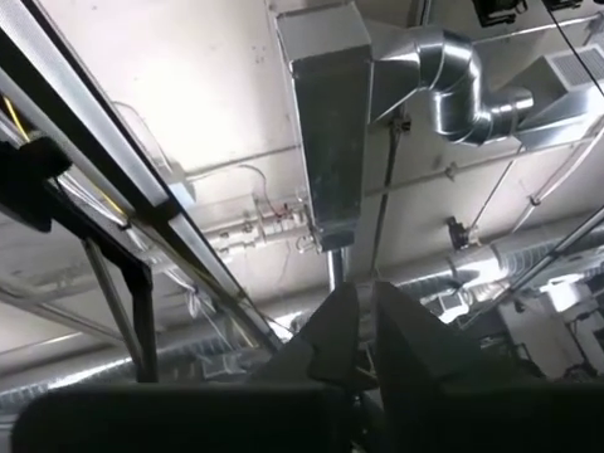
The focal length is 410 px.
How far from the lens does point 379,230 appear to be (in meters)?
3.481

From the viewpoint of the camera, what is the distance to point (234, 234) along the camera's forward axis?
2845 mm

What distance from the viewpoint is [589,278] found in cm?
450.6

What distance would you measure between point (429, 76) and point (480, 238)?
2.729m

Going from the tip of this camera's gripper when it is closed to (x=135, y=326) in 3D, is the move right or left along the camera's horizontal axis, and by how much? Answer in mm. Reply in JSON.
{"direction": "left", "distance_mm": 384}

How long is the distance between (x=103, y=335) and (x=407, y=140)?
3.037 metres

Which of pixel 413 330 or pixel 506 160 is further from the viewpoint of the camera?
pixel 506 160

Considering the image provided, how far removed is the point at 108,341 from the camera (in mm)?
3990

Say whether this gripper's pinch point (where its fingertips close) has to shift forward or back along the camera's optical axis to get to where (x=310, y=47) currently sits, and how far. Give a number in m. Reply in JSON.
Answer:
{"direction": "forward", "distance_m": 1.370}

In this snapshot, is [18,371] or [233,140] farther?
[18,371]

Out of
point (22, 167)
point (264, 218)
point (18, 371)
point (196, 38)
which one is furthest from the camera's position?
point (18, 371)

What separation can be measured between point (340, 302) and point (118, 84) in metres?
1.827

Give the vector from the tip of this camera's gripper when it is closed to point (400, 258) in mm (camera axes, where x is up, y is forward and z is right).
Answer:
(-308, 3993, 995)

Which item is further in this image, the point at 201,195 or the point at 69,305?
the point at 69,305

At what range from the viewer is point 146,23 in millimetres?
1465

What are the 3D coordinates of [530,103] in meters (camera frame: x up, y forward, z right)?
(0.663, 2.121, 1.235)

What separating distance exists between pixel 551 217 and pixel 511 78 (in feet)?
7.038

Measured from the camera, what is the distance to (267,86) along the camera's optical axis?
185.0cm

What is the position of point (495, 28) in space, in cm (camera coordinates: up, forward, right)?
(97.0, 193.1, 94.7)

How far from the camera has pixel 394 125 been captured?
238.7 cm

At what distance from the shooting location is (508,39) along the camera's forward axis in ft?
6.560

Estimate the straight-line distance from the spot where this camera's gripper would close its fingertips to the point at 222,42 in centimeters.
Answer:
169.6

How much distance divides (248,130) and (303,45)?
26.19 inches

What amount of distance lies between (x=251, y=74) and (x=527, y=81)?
1526mm

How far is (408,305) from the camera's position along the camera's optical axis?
0.285 feet

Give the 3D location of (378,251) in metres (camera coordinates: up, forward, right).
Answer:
(-0.233, 3.838, 0.728)

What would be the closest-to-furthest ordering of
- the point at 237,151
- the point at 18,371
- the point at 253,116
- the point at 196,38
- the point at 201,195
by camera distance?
the point at 196,38
the point at 253,116
the point at 237,151
the point at 201,195
the point at 18,371
